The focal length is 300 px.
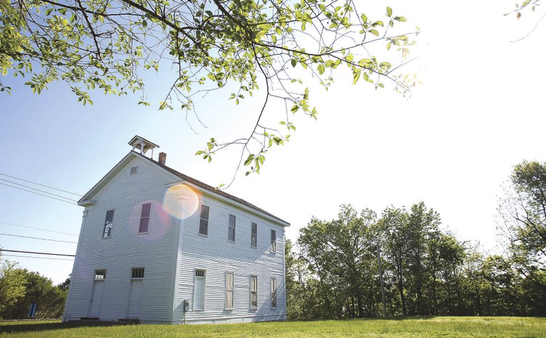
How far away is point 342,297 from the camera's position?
29432mm

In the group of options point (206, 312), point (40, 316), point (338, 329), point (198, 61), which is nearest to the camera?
point (198, 61)

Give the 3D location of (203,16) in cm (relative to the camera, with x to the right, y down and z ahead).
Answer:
(-99, -217, 425)

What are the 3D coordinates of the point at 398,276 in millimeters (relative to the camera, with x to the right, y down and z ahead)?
(12381, 10523, 29393)

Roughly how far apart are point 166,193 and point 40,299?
1522 inches

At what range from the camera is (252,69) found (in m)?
5.32

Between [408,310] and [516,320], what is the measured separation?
54.5 ft

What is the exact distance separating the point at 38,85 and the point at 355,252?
29.2 m

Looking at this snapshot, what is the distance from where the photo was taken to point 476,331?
29.4 ft

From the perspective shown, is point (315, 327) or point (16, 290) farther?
point (16, 290)

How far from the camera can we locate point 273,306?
2027 centimetres

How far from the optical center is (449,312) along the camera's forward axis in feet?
87.9

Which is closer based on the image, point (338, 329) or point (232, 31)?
point (232, 31)

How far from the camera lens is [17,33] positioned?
19.2 feet

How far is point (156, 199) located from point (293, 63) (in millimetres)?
14088

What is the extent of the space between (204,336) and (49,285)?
4558 cm

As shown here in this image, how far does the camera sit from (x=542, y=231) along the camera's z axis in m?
25.0

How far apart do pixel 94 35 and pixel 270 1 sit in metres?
3.34

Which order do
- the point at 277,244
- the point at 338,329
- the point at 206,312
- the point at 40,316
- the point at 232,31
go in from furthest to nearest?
the point at 40,316
the point at 277,244
the point at 206,312
the point at 338,329
the point at 232,31

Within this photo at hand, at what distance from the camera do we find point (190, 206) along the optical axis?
50.9 feet

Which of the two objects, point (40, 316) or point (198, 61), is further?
point (40, 316)

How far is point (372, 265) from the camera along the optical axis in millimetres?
30008

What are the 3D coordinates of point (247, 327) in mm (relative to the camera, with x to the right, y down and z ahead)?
(-1028, 6285, 11855)
